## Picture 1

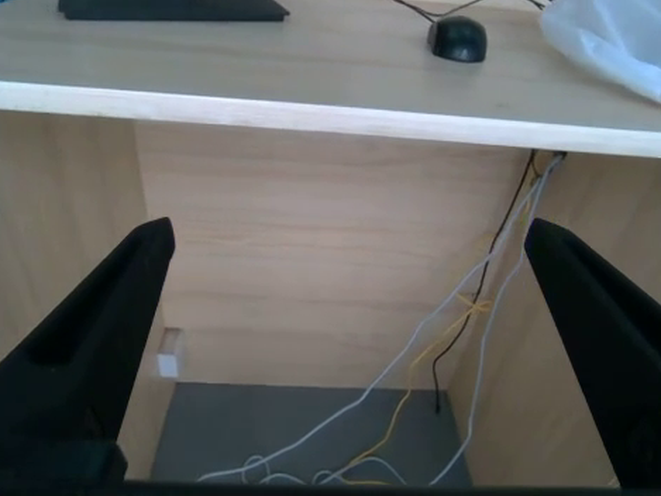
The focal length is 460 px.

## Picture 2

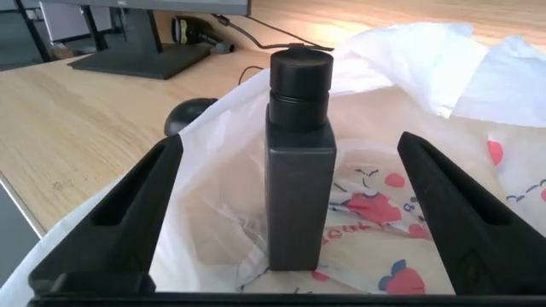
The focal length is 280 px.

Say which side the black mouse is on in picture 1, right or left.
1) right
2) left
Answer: 1)
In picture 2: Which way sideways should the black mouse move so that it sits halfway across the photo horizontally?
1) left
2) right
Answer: 2)
